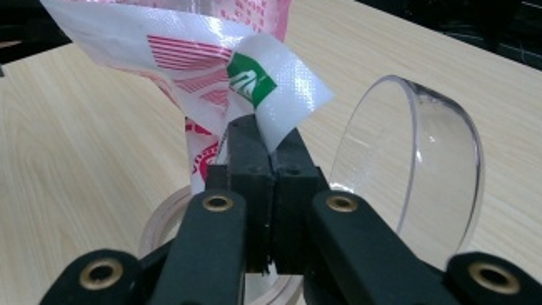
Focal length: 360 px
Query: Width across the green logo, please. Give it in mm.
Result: 14
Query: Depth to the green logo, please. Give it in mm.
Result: 104
